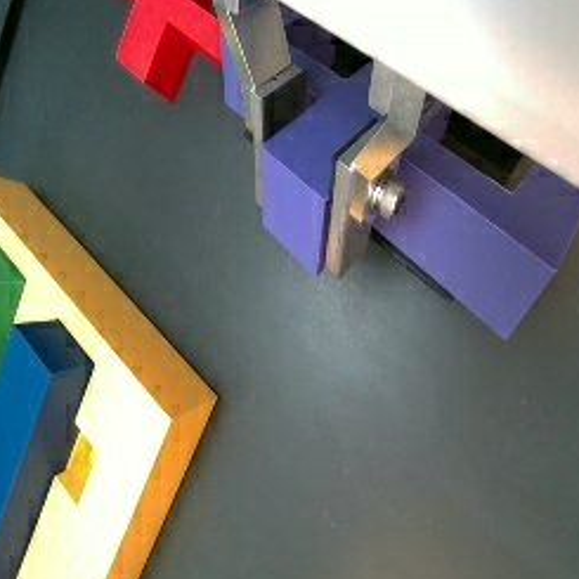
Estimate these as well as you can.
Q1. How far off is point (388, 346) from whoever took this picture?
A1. 21.9 cm.

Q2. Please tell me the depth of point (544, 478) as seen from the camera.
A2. 19.2 cm.

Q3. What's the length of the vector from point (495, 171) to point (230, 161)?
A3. 16.1 cm.

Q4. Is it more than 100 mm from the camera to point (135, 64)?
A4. Yes.

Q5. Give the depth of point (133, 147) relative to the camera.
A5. 28.3 cm.

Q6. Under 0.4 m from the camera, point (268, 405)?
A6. Yes.

